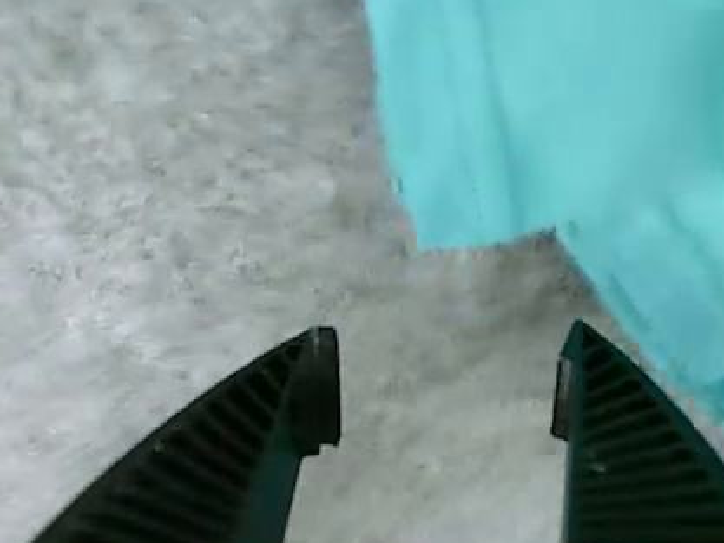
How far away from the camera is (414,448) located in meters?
0.207

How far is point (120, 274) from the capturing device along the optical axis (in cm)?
18.3

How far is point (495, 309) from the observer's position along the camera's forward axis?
190 mm

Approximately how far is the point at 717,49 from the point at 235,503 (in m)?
0.127

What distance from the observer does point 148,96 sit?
6.47 inches

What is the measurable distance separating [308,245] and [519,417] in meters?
0.072

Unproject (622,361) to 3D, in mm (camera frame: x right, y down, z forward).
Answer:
(39, 14, 121)

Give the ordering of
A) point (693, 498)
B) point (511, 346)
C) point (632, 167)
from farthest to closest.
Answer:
point (511, 346), point (632, 167), point (693, 498)

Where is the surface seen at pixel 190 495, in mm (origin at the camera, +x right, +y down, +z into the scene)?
(-20, 26, 94)

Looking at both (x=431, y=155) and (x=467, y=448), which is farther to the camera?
(x=467, y=448)

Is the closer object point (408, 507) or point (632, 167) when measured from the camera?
point (632, 167)

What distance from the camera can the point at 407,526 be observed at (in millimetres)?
218

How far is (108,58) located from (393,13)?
0.195ft

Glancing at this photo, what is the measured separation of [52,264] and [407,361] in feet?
0.283

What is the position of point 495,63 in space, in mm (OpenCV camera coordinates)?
(27, -42, 156)

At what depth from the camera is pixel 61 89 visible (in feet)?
0.536

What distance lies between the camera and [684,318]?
17.6 centimetres

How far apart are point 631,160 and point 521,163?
0.023 m

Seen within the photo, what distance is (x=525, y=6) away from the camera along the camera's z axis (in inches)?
5.96

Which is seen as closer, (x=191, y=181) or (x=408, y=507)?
(x=191, y=181)

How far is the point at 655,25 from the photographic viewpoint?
0.152m

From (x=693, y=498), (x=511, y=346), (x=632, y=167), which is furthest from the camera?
(x=511, y=346)

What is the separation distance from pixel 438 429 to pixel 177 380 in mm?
67
